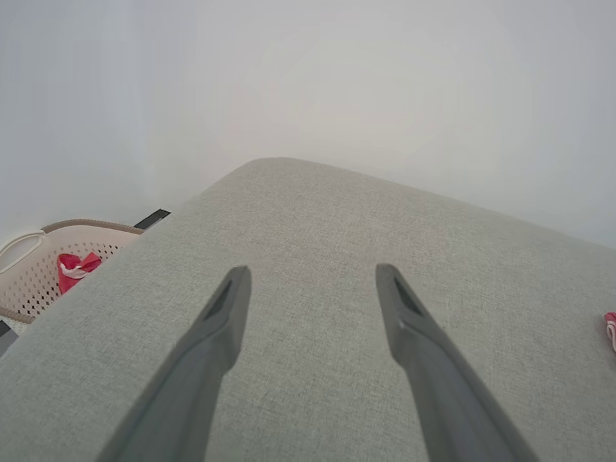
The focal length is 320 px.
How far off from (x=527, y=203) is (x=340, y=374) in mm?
525

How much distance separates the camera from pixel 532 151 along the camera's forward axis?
513mm

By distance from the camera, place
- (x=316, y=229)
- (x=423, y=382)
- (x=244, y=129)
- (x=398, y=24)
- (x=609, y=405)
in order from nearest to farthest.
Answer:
(x=423, y=382)
(x=609, y=405)
(x=316, y=229)
(x=398, y=24)
(x=244, y=129)

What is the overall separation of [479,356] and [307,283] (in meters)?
0.151

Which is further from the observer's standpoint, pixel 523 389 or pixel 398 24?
pixel 398 24

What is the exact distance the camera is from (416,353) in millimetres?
73

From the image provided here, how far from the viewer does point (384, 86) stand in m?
0.532

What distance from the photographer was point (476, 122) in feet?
1.699

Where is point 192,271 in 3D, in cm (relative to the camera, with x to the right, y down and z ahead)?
(-10.4, 3.6, 28.9)

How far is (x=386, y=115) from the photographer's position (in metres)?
0.557

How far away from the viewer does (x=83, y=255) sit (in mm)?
639

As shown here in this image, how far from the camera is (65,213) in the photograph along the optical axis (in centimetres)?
63.1

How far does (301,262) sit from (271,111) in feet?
1.369

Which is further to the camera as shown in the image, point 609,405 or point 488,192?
point 488,192

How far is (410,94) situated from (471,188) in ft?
0.686

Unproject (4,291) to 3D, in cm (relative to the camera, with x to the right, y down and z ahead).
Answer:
(-50.0, 10.0, 51.3)

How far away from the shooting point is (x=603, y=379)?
23.4cm

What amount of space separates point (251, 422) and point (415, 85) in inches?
20.86

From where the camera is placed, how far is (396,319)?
81 mm

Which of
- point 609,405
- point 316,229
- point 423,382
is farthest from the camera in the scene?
point 316,229

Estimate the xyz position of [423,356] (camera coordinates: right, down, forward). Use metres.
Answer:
(0.026, 0.028, 0.071)

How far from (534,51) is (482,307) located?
0.414m

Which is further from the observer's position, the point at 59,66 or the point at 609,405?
the point at 59,66
